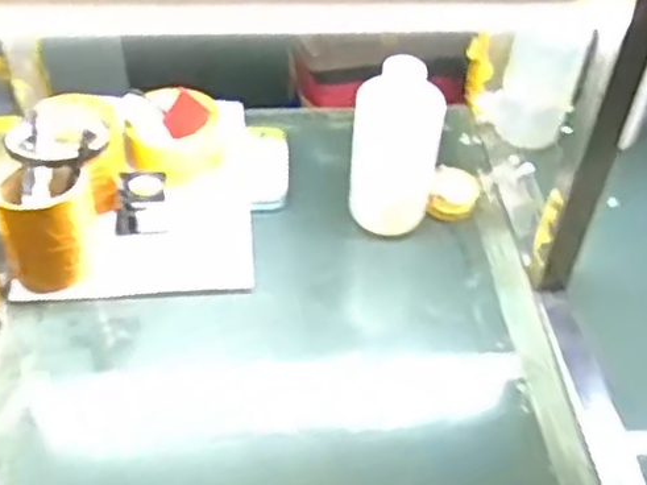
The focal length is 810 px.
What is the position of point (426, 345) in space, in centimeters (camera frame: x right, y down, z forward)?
(9.2, 9.3, 72.6)

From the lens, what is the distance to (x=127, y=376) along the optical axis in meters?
0.668

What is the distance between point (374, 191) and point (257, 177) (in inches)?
5.10

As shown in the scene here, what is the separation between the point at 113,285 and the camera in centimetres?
73.5

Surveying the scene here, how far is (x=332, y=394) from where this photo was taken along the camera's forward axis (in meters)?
0.694

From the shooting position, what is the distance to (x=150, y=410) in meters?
0.653

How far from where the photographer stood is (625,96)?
0.617 m

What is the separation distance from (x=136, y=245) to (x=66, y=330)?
11.5 centimetres

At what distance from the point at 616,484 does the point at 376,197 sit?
0.329 metres

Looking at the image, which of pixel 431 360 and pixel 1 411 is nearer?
pixel 1 411

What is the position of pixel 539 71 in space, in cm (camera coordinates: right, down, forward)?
(22.6, -17.9, 85.3)

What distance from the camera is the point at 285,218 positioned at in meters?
0.812

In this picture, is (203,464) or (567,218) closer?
(203,464)

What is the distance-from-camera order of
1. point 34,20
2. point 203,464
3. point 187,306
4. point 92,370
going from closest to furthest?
point 203,464 → point 92,370 → point 187,306 → point 34,20

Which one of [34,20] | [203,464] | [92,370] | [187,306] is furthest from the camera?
[34,20]

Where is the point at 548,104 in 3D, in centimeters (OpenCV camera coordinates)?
(23.9, -14.6, 86.4)

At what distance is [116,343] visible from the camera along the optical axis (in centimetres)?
68.9

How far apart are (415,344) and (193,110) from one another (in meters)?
0.336

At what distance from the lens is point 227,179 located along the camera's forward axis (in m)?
0.827

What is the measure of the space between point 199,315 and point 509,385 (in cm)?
27.6

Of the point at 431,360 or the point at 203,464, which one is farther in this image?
the point at 431,360

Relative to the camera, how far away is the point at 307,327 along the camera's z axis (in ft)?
2.414

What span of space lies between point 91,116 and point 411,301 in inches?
13.37
